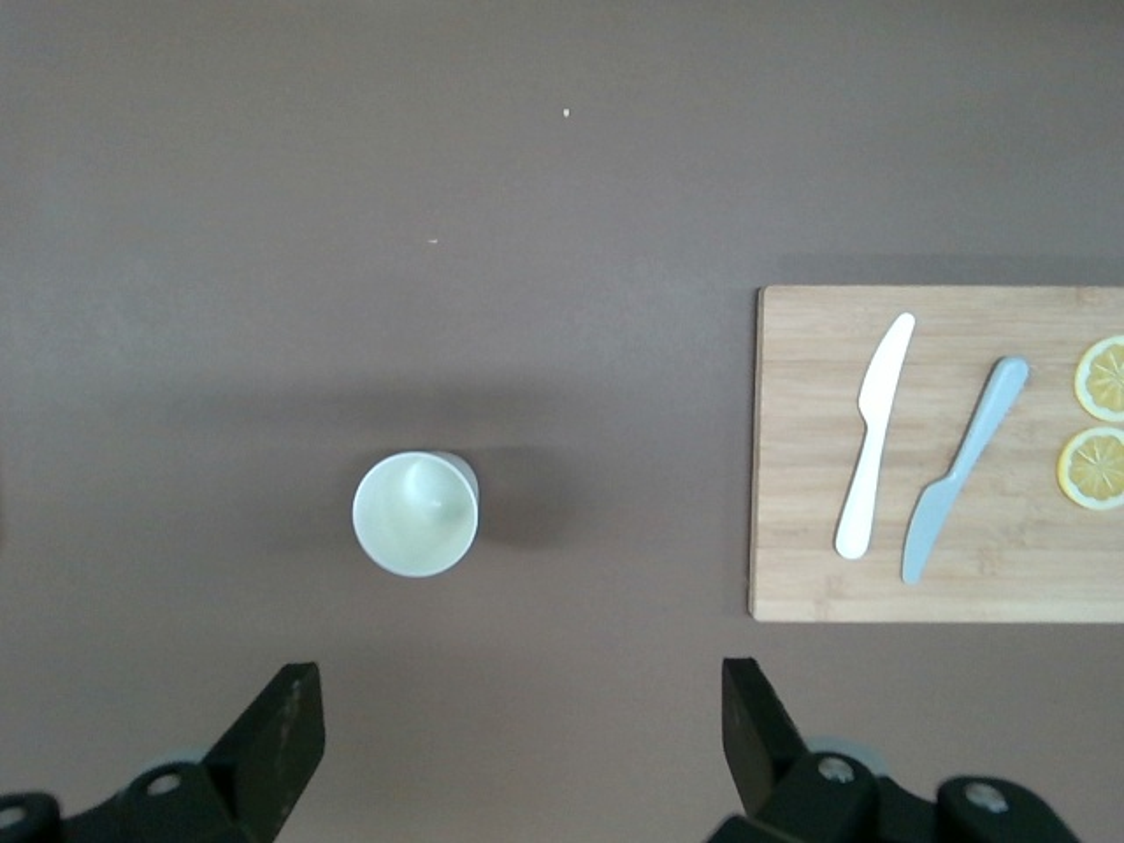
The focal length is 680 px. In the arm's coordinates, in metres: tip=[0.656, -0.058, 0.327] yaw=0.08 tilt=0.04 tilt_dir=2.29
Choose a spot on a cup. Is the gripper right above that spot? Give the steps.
Cup: pixel (415, 510)
Spot straight below the gripper: (557, 469)
Error right in the picture ≈ -0.103 m
Error up in the picture ≈ -0.028 m
Picture right, in the arm's axes = (cos(yaw), sin(yaw)) = (cos(0.08), sin(0.08)) = (0.997, 0.080)
Picture up, in the arm's axes = (-sin(yaw), cos(yaw)) = (-0.080, 0.997)
Move = error right * picture right + error up * picture up = -0.103 * (0.997, 0.080) + (-0.028) * (-0.080, 0.997) = (-0.100, -0.036) m
New position = tip + move = (0.656, -0.058) + (-0.100, -0.036) = (0.556, -0.094) m
Distance to move = sqrt((-0.100)^2 + (-0.036)^2) = 0.106 m
Lined up (within 0.02 m)? 0.106 >= 0.02, so no
